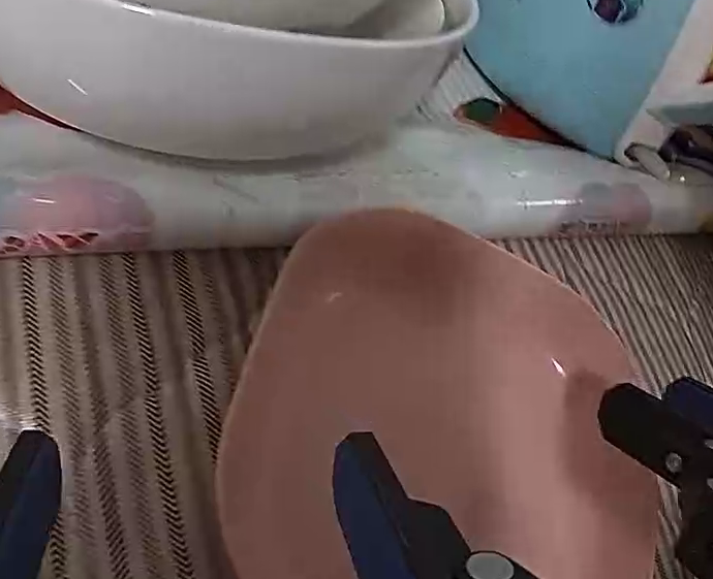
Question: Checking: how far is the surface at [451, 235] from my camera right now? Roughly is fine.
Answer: 205 mm

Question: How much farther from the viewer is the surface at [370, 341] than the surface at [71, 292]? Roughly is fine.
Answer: 28 mm

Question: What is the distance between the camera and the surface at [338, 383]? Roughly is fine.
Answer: 186 mm

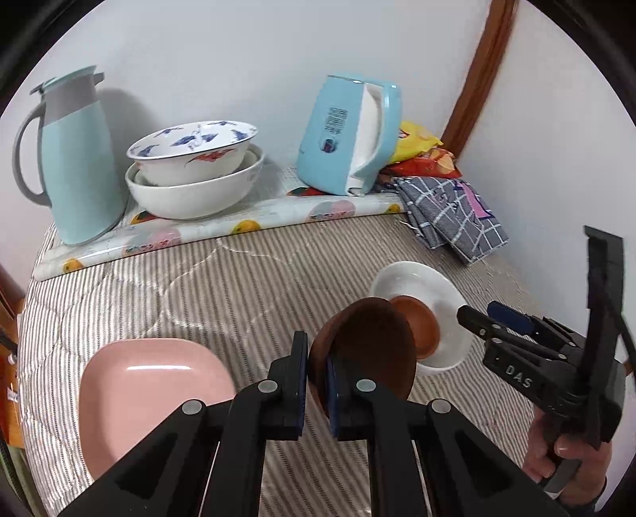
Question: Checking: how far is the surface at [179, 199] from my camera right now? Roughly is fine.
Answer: 226 mm

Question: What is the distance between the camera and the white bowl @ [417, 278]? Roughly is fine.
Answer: 257 mm

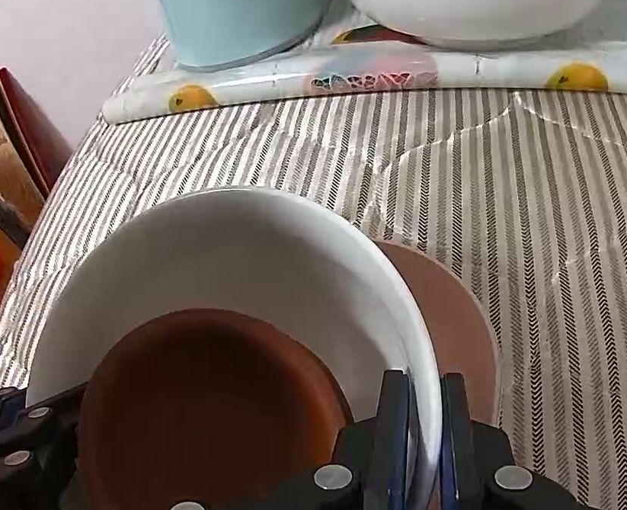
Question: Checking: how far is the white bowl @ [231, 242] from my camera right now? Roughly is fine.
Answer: 149 mm

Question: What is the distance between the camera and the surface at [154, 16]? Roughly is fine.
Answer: 447 mm

